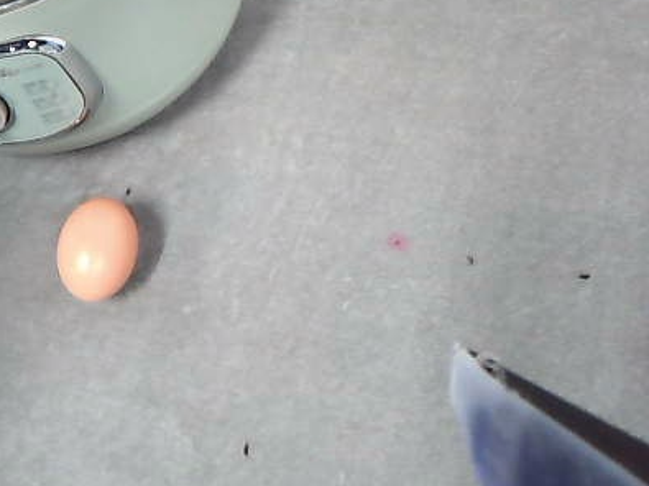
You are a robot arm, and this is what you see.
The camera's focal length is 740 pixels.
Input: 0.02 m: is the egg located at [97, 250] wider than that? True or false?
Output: True.
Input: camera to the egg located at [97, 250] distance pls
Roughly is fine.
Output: I'd estimate 0.38 m.
